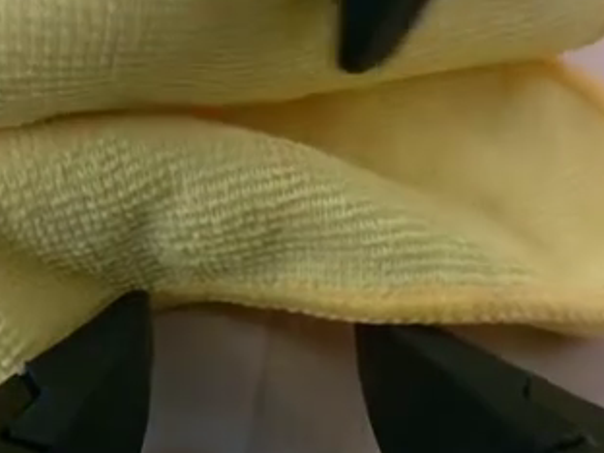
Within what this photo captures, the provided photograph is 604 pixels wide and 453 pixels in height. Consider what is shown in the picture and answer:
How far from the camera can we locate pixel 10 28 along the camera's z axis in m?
0.07

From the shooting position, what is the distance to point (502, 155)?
121mm

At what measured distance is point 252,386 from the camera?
0.10 meters

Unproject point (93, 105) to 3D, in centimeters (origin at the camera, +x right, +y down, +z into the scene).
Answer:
(-2.8, -1.6, 8.1)

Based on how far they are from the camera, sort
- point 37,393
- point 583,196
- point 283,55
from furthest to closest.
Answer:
point 583,196, point 283,55, point 37,393

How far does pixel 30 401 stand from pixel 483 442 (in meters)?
0.05

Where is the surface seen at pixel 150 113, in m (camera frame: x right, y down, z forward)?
(-0.022, -0.016, 0.087)

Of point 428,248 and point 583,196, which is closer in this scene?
point 428,248

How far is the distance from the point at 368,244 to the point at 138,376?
0.04 m

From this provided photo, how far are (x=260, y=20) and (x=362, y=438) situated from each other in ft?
0.21

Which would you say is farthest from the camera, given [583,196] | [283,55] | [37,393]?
[583,196]

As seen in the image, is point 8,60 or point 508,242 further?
point 508,242

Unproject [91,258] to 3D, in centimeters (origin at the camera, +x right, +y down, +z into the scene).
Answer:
(-3.0, 0.5, 8.7)

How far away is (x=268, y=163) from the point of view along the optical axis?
0.09 meters

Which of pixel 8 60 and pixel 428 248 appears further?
pixel 428 248

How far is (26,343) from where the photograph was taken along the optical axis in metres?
0.09

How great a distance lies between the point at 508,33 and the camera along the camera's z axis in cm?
10.5

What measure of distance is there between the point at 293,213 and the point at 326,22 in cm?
2.7

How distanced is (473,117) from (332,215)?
0.04 m

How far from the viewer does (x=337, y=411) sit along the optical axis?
10.3 cm

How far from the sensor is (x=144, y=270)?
91mm

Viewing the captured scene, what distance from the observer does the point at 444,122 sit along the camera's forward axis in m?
0.12
